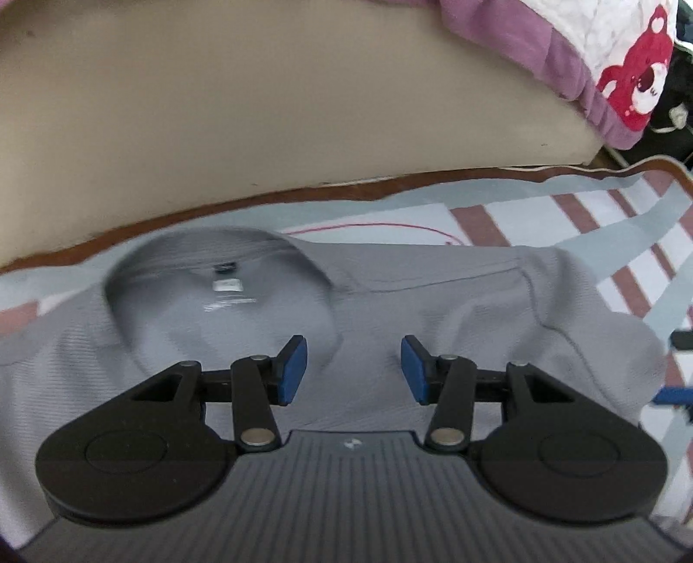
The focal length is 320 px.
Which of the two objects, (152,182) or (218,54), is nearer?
(218,54)

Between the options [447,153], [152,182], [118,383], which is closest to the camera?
[118,383]

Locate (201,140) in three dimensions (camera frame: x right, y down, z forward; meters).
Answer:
(-0.086, -0.075, 0.163)

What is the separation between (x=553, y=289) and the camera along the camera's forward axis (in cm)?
19.9

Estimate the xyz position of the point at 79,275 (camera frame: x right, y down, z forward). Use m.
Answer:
(-0.173, 0.003, 0.154)

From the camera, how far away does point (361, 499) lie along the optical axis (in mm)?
46

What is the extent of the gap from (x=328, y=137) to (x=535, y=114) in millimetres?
203

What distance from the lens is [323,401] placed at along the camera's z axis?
0.473 ft

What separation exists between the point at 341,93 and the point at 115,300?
176 mm

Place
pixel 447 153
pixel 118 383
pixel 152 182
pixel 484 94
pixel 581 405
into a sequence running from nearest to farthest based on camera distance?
pixel 581 405
pixel 118 383
pixel 152 182
pixel 484 94
pixel 447 153

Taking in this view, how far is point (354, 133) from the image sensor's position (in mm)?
203

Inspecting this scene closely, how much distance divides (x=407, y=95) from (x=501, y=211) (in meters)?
0.132

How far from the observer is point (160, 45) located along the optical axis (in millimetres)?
105

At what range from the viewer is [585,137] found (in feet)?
0.987

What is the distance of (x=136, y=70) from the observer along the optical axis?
110 millimetres

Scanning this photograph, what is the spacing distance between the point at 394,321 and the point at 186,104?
0.537 ft

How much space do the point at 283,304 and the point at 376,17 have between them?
165 millimetres

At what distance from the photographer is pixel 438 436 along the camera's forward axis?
61 mm

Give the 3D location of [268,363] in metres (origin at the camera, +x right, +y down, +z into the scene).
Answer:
(-0.026, 0.030, 0.100)

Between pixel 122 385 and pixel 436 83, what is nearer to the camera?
pixel 122 385

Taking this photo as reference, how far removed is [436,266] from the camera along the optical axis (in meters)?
0.194

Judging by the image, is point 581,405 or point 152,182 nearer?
point 581,405

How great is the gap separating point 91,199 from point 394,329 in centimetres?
20.6
